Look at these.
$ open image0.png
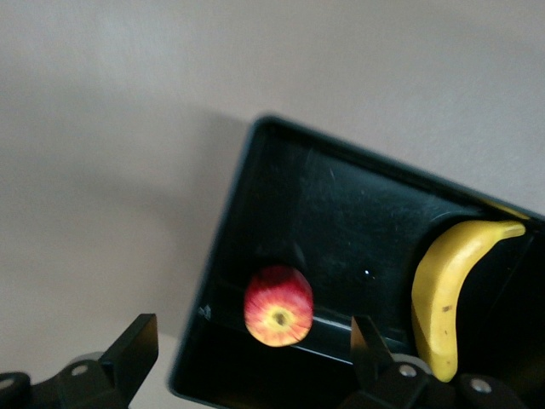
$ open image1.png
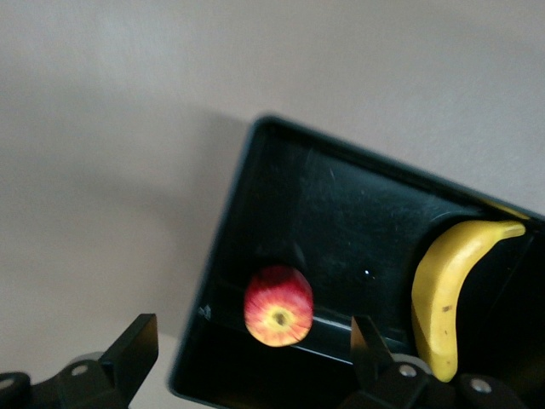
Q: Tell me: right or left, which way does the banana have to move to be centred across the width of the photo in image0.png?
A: left
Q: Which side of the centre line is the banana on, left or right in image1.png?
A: right
